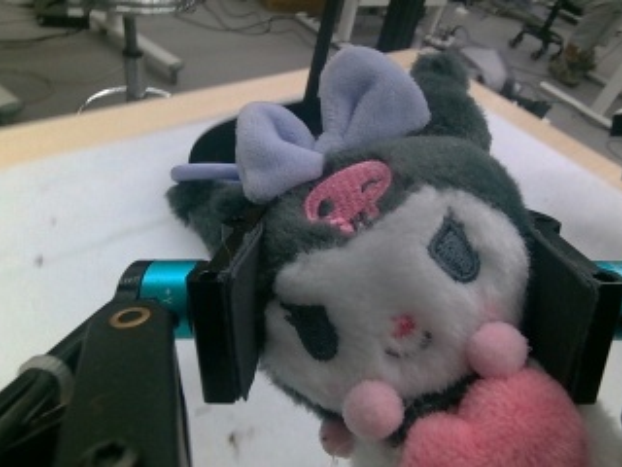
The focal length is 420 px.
what's the real distance pixel <448, 347> to the plush toy at pixel <393, 253>
21 millimeters.
Give me the direct distance from pixel <552, 207> to pixel <547, 351>.
[A] 158 millimeters
[B] 387 millimeters
[C] 248 millimeters
B
What's the camera depth reading for the plush toy at pixel <393, 253>?
[A] 81 millimeters
[B] 44 millimeters
A
Judging from the image, how far is pixel <589, 61> from pixel <310, 366>?
[A] 7455 millimeters
[B] 3757 millimeters
[C] 1893 millimeters
B
camera to pixel <310, 366> distance pls
[A] 161 millimeters
[B] 88 millimeters
B
